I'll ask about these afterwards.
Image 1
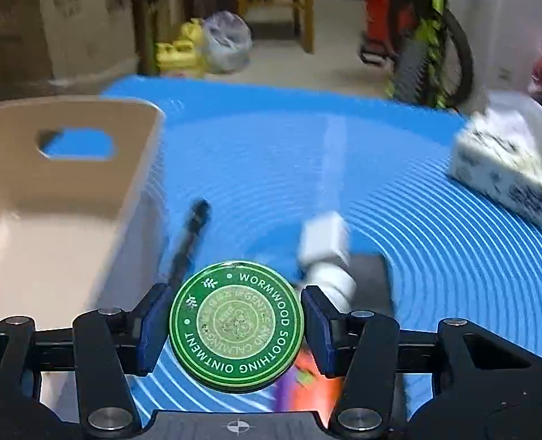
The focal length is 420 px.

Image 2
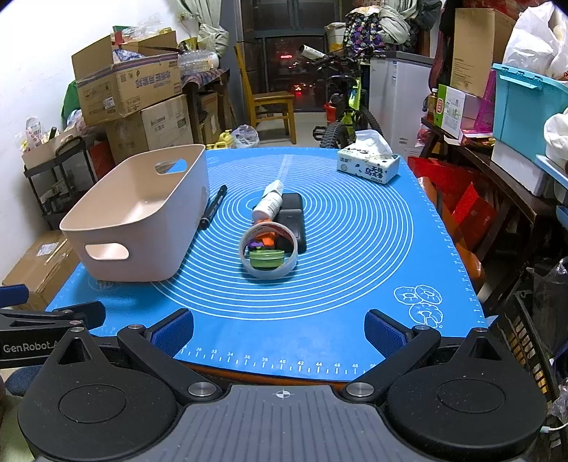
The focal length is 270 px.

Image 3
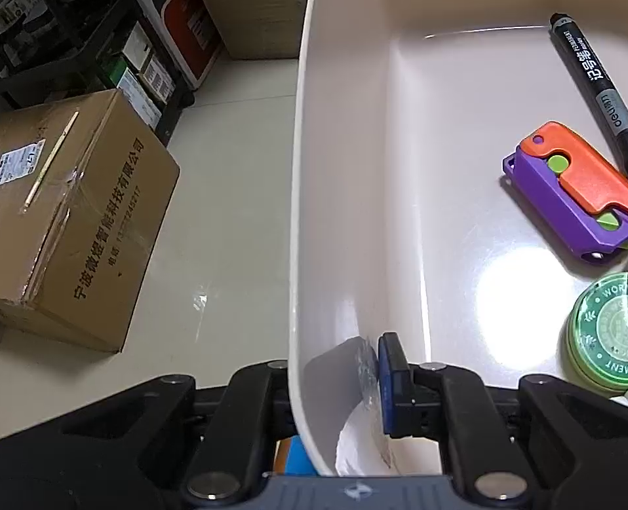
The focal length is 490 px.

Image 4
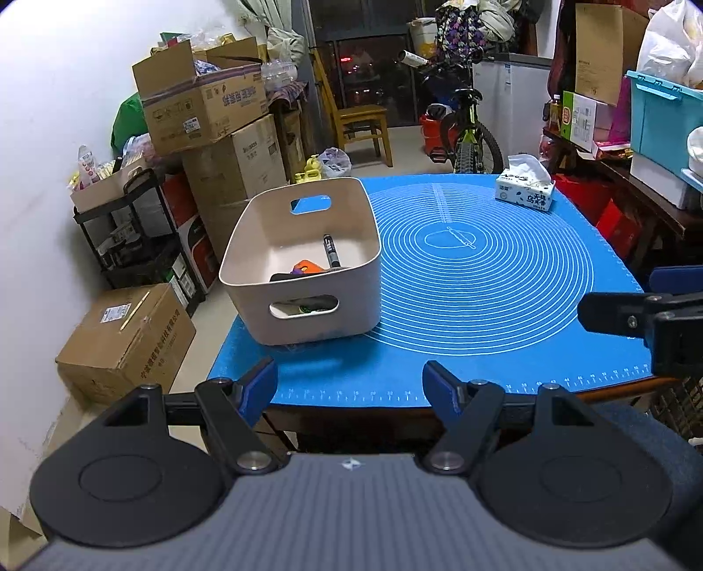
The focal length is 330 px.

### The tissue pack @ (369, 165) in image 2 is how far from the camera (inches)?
I'd estimate 23.0 inches.

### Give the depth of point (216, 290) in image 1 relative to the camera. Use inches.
5.2 inches.

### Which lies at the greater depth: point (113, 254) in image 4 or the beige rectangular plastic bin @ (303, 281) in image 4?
I think point (113, 254) in image 4.

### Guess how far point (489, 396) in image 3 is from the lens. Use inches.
3.3 inches or so.

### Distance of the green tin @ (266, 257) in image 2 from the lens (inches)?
Looks like 14.3 inches.

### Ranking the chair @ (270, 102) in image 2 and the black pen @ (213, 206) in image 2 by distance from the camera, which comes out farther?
The chair is deeper.

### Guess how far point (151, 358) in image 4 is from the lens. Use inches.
Point (151, 358) in image 4 sits about 34.1 inches away.

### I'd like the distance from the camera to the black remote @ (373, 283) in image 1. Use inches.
Approximately 12.9 inches.

